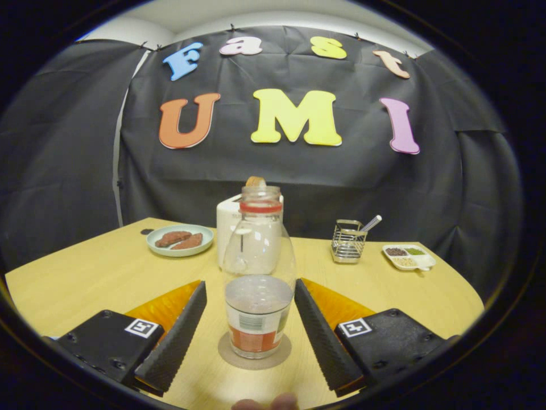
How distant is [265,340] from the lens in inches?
4.74

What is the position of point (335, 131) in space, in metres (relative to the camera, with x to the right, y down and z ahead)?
(0.243, -0.314, 0.625)

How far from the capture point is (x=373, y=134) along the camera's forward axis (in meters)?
0.60

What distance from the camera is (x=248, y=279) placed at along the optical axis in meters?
0.12

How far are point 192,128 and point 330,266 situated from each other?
0.79 m

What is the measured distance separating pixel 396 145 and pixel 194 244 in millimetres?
807

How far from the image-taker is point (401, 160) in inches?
23.28

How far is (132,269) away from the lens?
292 mm

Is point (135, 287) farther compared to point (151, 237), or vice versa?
point (151, 237)

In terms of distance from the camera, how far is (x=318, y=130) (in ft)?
2.08

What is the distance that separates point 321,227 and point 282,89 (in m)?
0.66

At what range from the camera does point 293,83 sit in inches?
25.05

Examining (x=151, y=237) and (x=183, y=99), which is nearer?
(x=151, y=237)

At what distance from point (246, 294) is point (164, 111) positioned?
3.327ft

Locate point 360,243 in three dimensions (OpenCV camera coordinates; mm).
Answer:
(213, 102, 407)

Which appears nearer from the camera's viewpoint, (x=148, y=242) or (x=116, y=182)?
(x=148, y=242)

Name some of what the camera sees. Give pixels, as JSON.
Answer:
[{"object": "coaster", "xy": [255, 363]}, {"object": "white container", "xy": [228, 228]}]

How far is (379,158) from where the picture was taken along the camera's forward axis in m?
0.60
